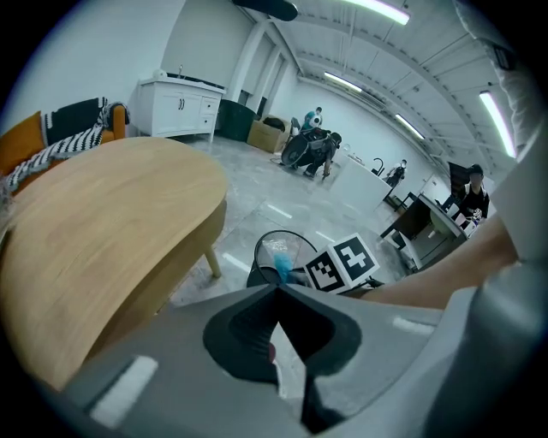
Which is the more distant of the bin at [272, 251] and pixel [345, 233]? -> The farther one is pixel [345, 233].
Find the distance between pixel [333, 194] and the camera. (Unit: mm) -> I'd estimate 1797 millimetres.
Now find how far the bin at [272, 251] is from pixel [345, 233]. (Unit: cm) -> Looks like 102.7 centimetres.
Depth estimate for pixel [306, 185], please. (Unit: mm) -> About 1672 millimetres from the camera.
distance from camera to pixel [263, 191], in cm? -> The camera is 116.1 centimetres from pixel [263, 191].
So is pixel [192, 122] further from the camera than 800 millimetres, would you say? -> yes
